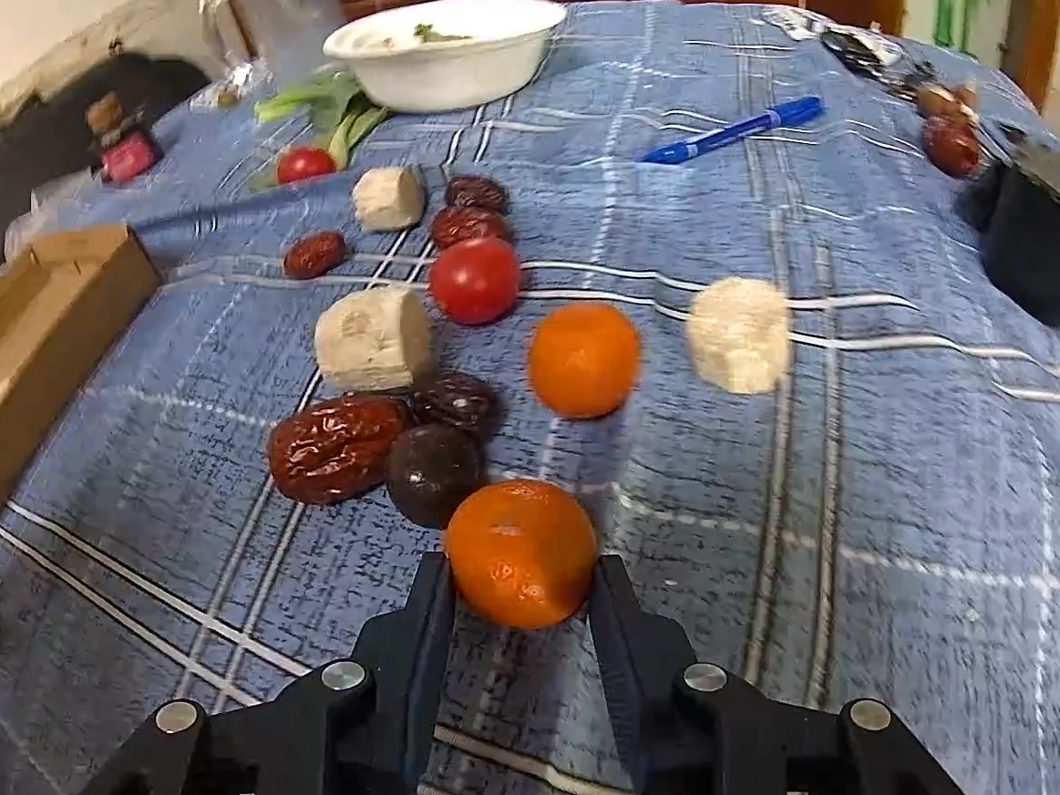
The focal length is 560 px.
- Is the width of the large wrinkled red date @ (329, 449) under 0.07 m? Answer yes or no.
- yes
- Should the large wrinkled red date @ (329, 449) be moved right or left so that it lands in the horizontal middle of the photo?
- right
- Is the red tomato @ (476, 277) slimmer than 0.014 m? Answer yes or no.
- no
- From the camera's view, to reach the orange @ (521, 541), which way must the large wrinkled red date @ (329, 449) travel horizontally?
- right
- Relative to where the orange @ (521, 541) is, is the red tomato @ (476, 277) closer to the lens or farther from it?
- farther
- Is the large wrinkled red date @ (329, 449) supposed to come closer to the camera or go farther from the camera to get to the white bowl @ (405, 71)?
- farther
